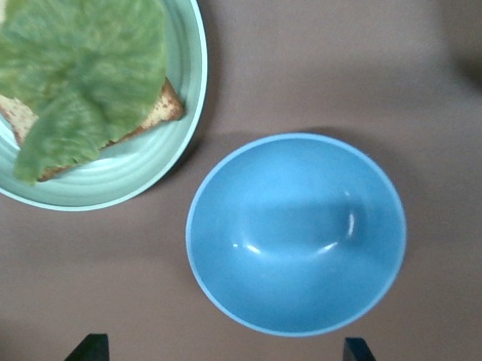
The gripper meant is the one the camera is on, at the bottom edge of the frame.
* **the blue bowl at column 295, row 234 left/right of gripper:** right
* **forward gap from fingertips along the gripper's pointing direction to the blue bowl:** 131 mm
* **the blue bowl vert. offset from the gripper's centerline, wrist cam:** 32 mm up
